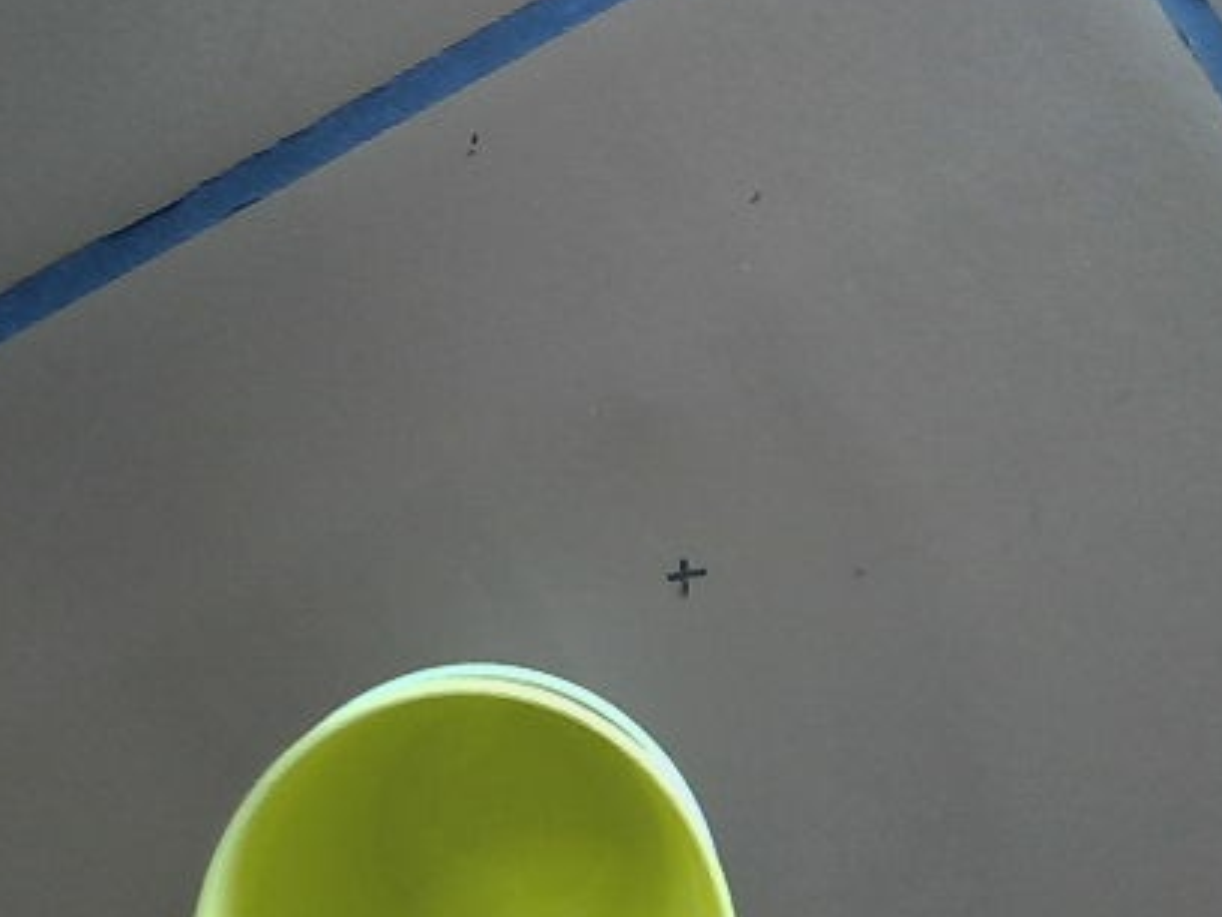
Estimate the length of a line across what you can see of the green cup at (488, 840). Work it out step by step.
Actual size: about 7.4 cm
Edges: (223, 840), (711, 840)
Size in pixels = 711 - 223 = 488 px
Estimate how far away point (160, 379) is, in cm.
30.3
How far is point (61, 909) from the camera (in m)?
0.287
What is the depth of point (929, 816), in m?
0.291
